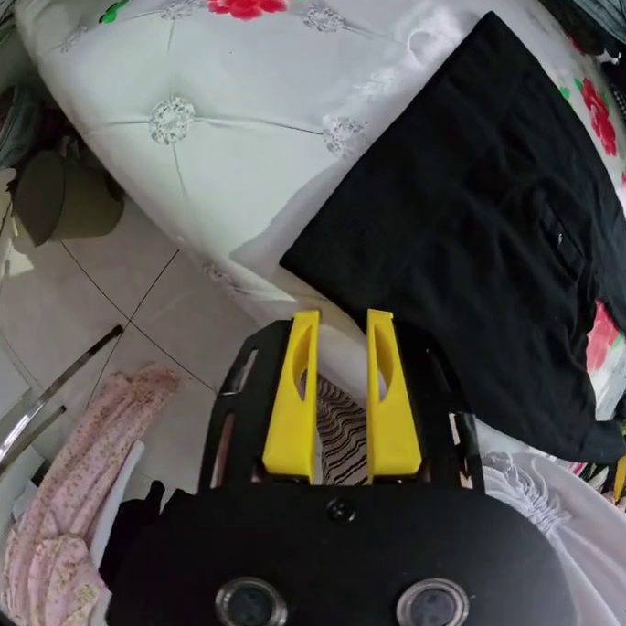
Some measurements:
Comparing the surface at (170, 175) and the surface at (518, 231), the more distant object is the surface at (518, 231).
Checking the white flowered bed cover seen at (271, 95) against the surface at (164, 279), the farther from the camera turns out to be the surface at (164, 279).
By my estimate, the surface at (408, 139) is 17.2 cm from the camera.
The surface at (510, 213) lies at roughly 19.5 cm from the camera.
From where the picture was taken, the surface at (472, 135) is about 17.2 cm away.
Measured from the camera, the surface at (432, 130) is 17.0 cm away.
The distance of the surface at (164, 279) from the white flowered bed cover seen at (271, 95) is about 107.8 cm.
The Euclidean distance from the surface at (518, 231) to the surface at (408, 139) measures 14.7 cm.
